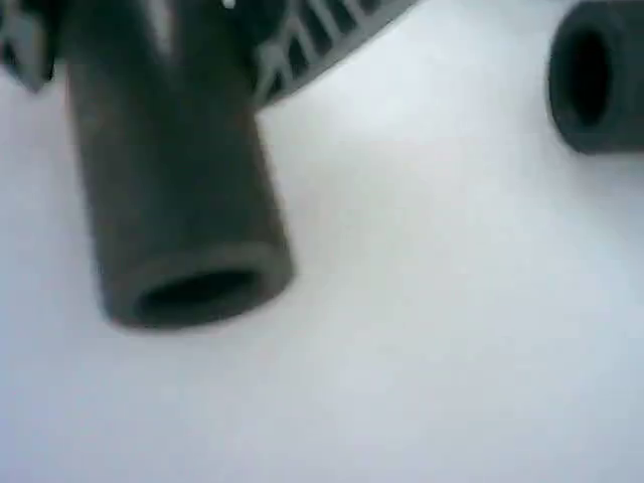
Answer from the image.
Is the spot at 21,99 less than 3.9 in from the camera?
Nope.
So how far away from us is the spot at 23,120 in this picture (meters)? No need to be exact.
0.18
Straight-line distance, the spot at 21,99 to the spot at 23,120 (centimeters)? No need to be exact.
1
